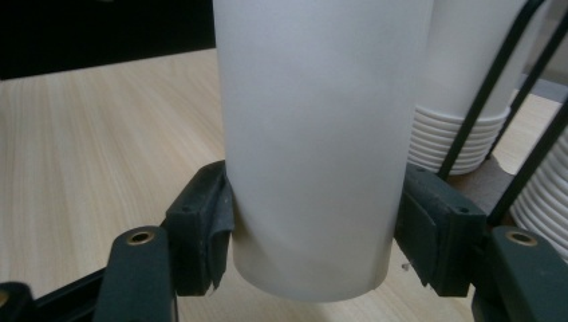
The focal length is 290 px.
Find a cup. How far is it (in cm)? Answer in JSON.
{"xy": [315, 141], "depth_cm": 6.1}
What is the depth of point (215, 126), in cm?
26.5
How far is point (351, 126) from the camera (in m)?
0.061
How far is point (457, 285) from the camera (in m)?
0.069
